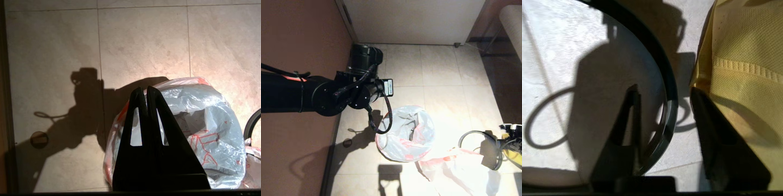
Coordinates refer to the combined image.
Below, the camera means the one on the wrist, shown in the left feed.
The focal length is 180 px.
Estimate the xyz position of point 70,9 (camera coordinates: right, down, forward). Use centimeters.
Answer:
(-19.9, -29.5, 58.4)

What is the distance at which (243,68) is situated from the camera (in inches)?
24.37

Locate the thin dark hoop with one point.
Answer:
[254, 116]

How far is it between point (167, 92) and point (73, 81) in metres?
0.37

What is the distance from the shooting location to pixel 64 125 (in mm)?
596

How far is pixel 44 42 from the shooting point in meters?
0.58

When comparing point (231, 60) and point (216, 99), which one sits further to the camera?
point (231, 60)

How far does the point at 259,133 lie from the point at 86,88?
632 millimetres

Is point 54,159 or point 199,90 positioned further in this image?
point 54,159

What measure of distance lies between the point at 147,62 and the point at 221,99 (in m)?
0.32

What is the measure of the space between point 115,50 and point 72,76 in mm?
168

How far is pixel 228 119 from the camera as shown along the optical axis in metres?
0.34

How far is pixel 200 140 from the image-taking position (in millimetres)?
368

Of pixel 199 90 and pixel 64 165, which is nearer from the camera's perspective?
pixel 199 90

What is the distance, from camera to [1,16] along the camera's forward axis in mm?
565

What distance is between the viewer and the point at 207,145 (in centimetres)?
36.3

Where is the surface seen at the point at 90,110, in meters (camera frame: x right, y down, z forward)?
(-0.135, 0.042, 0.598)

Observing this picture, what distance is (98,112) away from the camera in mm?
600
